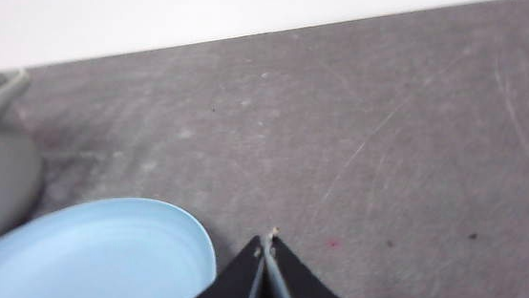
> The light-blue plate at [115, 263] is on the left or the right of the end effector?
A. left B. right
A
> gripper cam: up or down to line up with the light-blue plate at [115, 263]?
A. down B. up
A
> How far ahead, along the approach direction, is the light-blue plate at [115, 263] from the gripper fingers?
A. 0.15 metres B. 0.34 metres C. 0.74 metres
A
